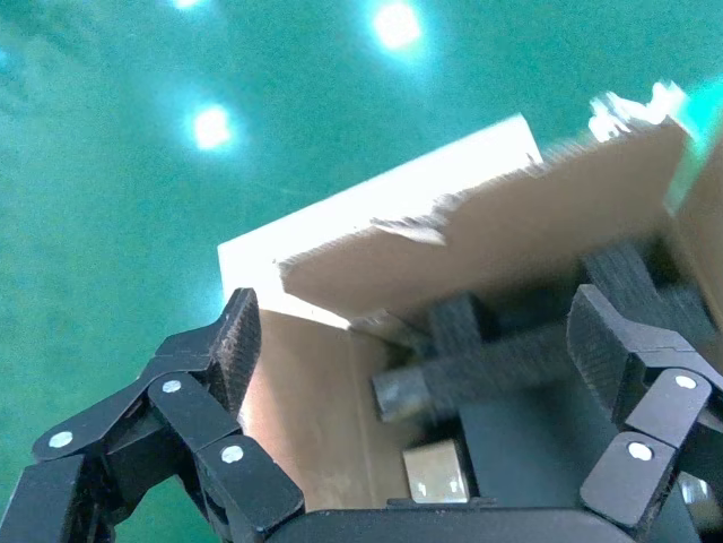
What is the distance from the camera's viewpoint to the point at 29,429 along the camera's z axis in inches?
25.98

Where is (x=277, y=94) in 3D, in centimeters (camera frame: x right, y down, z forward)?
(-10.2, -21.5, 60.4)

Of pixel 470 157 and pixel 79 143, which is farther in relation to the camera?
pixel 79 143

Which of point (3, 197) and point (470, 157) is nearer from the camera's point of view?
point (470, 157)

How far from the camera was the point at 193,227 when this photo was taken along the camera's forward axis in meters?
0.618

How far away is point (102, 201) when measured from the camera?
0.684 meters

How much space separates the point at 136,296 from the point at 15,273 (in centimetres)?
23.2

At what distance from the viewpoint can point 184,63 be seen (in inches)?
26.32

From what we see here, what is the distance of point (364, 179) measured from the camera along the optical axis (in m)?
0.541

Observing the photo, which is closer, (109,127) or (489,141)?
(489,141)

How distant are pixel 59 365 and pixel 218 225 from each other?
0.296 meters

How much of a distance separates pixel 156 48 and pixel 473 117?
0.467m

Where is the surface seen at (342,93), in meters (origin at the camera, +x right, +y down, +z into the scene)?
(-0.021, -0.205, 0.569)

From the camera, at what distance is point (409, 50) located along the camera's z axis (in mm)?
546

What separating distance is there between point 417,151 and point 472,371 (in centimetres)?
29.5

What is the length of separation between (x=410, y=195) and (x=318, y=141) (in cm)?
13.6

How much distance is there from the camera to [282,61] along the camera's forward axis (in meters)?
0.609

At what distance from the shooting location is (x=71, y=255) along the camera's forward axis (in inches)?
27.05

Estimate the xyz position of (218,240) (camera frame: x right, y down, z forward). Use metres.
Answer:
(-0.172, -0.037, 0.600)

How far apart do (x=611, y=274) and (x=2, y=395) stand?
2.548 ft

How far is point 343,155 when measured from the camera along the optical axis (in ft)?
1.821
